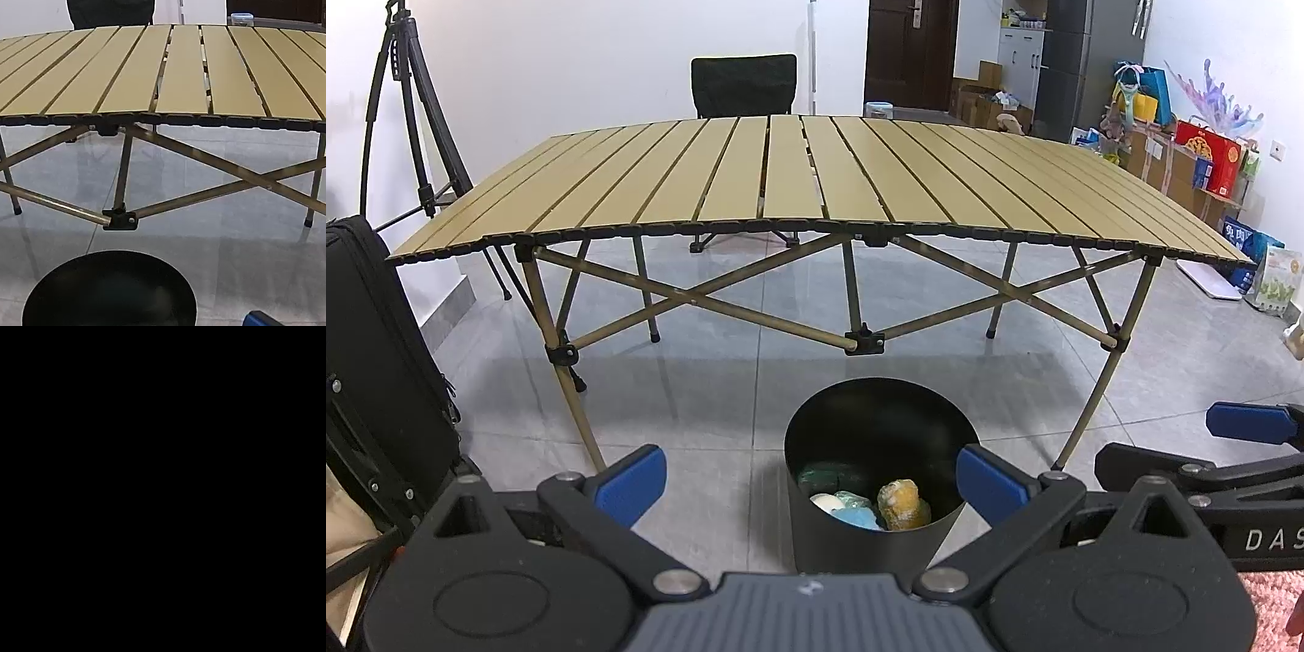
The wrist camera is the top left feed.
the depth at point (24, 40) (m)? Just the number. 0.852
Not the pixel distance, the real one: how far is the counter at (167, 87) from point (268, 247) (m)? Just the number. 0.610
depth from camera for the counter at (167, 87)
Use m. Just the number. 0.468
